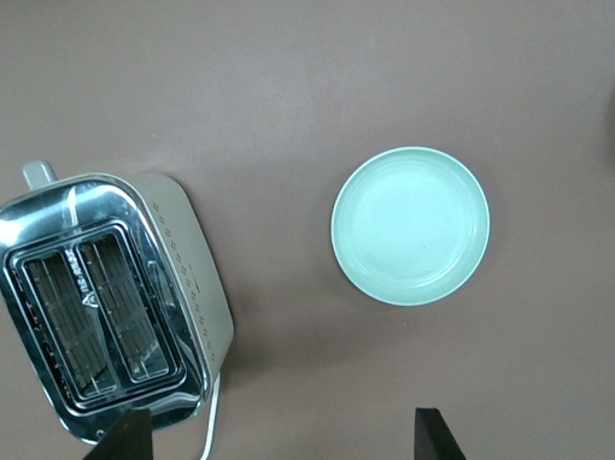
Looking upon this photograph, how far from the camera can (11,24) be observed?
562mm

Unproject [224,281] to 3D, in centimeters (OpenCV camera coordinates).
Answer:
(-10.7, 6.7, 60.6)

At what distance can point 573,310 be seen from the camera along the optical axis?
2.031 ft

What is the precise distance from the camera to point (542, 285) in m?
0.614

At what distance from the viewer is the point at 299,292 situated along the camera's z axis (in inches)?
24.01

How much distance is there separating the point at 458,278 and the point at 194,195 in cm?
35.2

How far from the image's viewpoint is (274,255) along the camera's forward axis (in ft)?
1.978

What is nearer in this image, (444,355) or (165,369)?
(165,369)

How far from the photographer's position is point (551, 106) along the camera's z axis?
58.4cm

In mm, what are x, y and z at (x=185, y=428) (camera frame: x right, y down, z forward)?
(-167, 272, 631)

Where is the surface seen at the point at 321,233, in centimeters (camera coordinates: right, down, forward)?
(1.8, 0.4, 60.0)

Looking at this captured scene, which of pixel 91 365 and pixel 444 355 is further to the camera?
pixel 444 355

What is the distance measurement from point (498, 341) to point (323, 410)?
256mm

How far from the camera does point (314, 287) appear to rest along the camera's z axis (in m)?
0.610

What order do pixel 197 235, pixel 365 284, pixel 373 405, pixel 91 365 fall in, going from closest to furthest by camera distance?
pixel 91 365
pixel 197 235
pixel 365 284
pixel 373 405

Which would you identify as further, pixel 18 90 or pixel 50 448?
pixel 50 448

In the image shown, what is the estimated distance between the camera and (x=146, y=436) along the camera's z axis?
0.146 meters

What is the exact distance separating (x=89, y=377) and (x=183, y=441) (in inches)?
10.08

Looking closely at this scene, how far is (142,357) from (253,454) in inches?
11.21

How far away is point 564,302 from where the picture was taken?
0.618m

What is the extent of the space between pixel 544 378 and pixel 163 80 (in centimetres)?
63.7

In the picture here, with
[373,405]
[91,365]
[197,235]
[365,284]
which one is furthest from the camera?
[373,405]

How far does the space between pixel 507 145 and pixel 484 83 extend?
0.082 meters
